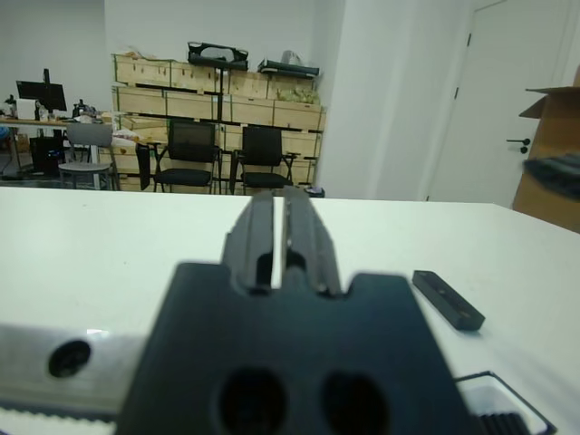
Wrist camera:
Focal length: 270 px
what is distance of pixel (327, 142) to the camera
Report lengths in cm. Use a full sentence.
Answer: The camera is separated from pixel (327, 142) by 265 centimeters.
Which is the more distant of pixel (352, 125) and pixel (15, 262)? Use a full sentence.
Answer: As for pixel (352, 125) and pixel (15, 262), the farther away is pixel (352, 125).
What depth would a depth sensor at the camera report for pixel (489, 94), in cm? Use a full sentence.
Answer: Pixel (489, 94) has a depth from the camera of 210 centimeters.
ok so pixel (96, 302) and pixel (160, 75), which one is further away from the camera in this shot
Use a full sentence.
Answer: In terms of distance to the camera, between pixel (96, 302) and pixel (160, 75) the larger belongs to pixel (160, 75).
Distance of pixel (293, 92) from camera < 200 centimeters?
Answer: No.
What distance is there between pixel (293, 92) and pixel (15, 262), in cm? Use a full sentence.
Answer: The distance from pixel (293, 92) to pixel (15, 262) is 285 centimeters.
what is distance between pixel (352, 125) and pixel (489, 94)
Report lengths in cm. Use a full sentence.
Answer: Pixel (489, 94) lies at a distance from pixel (352, 125) of about 108 centimeters.
